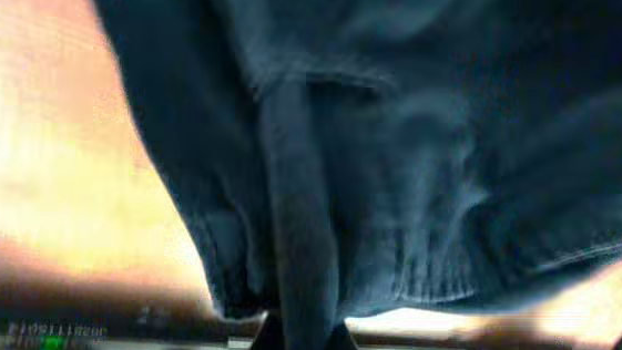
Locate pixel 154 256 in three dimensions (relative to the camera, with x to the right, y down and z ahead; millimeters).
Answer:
(-93, 49, 212)

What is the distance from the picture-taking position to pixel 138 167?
0.620ft

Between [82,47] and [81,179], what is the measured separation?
0.07m

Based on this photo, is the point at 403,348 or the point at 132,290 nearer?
the point at 132,290

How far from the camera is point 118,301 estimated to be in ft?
0.66

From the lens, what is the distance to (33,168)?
17.3 centimetres

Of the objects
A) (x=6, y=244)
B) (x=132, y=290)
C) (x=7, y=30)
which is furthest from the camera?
(x=132, y=290)

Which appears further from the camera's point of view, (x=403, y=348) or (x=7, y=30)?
(x=403, y=348)

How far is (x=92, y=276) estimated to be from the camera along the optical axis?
0.20 metres

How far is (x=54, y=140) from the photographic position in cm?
17.1

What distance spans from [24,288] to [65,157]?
0.08 m

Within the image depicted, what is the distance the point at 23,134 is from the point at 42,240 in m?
0.06

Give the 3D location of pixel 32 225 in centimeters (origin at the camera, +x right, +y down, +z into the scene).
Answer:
(-14.4, 2.6, 18.2)

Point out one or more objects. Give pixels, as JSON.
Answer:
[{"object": "shorts", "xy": [396, 147]}]

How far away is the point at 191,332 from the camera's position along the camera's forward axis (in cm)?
22.1

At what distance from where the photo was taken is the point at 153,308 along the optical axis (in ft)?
0.70

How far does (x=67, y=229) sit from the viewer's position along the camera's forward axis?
0.19 m
